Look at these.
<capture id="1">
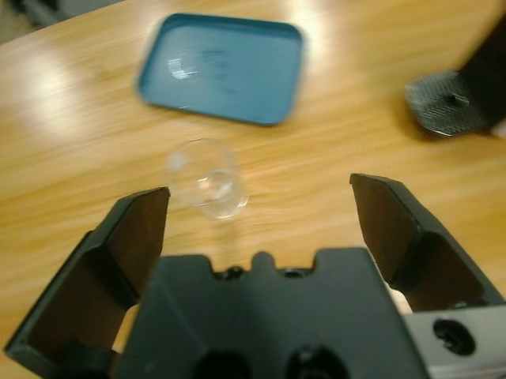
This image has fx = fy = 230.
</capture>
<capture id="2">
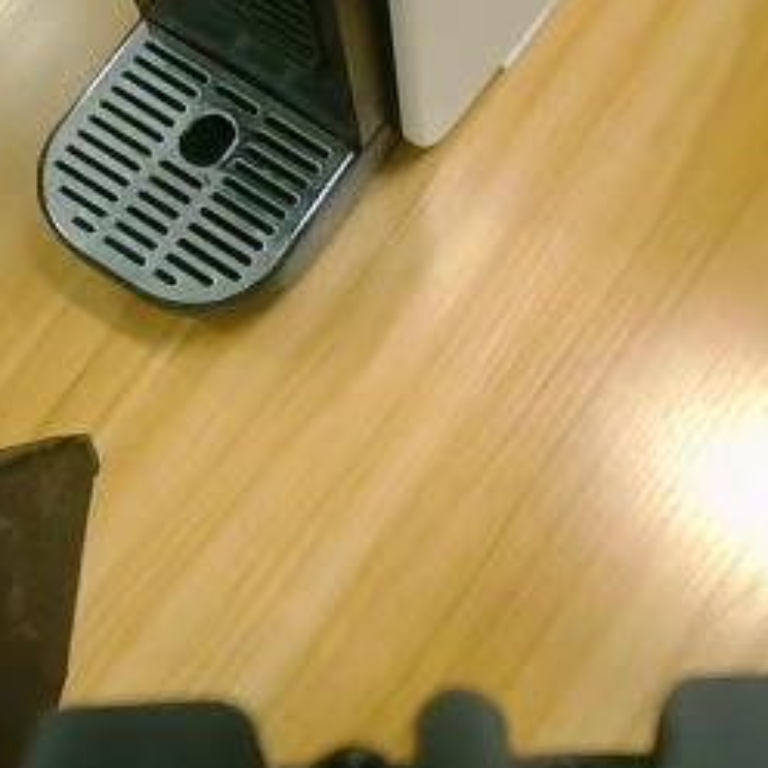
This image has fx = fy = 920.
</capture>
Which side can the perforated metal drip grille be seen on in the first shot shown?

right

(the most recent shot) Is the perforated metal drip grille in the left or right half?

left

